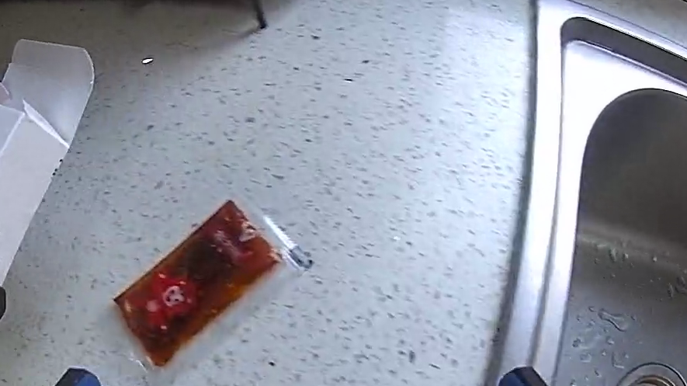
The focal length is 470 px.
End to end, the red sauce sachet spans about sixty-seven millimetres.
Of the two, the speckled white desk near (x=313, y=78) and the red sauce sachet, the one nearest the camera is the red sauce sachet.
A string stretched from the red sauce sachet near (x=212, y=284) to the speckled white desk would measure one hundred ten millimetres.
